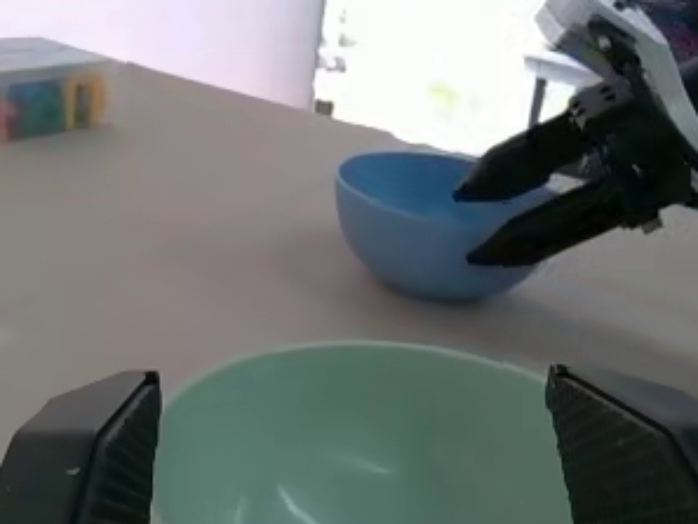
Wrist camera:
### From where the camera stands, is the point at column 144, row 379 or the point at column 15, row 471 closer? Answer in JSON.
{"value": "point at column 15, row 471"}

### What depth does the camera see the point at column 240, row 391 at, in m? Answer in JSON.
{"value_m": 0.277}

### how far between the point at column 435, row 318 and the point at column 276, row 393
(Unit: m) Answer in JSON.
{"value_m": 0.212}

### At what distance from the camera does the point at column 532, row 252 appear, in m? Answer in JSON.
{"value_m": 0.470}

